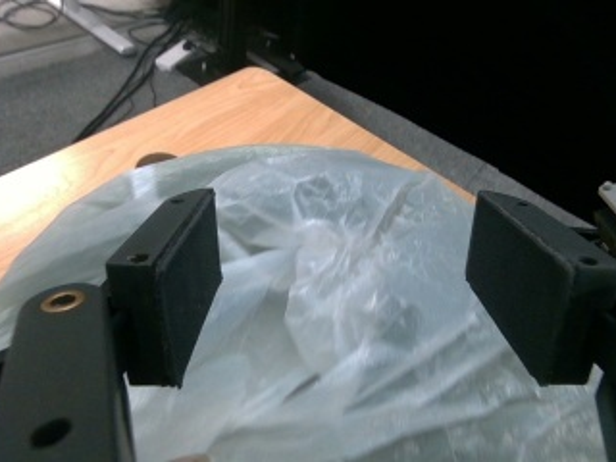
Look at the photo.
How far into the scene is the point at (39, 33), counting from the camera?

163.6 centimeters

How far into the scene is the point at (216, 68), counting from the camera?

167.4 centimeters

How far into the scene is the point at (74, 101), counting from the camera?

144.3 centimeters

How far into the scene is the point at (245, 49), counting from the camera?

159.4 centimeters

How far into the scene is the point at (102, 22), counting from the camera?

179.1 centimeters

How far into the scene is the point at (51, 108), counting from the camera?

139.8 centimeters

